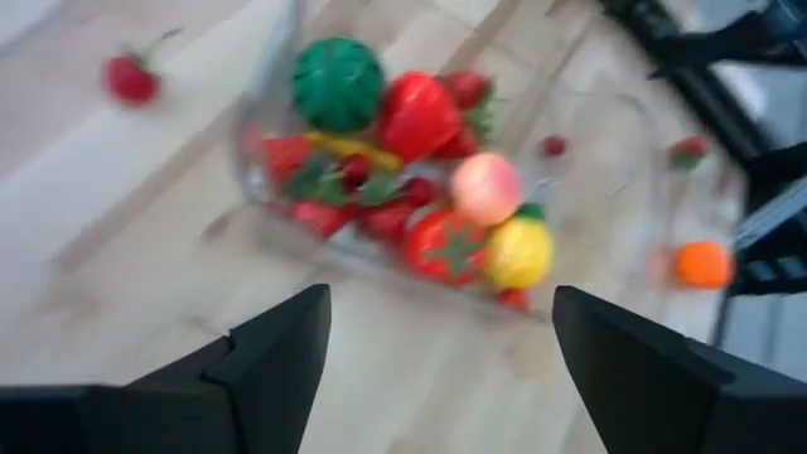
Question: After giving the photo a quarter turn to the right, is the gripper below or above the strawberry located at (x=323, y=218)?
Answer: below

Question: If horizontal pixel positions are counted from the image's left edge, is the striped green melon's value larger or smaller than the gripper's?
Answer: smaller

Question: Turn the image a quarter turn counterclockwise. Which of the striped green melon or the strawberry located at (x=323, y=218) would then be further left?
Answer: the striped green melon

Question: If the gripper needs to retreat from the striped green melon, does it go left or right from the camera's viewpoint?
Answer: right

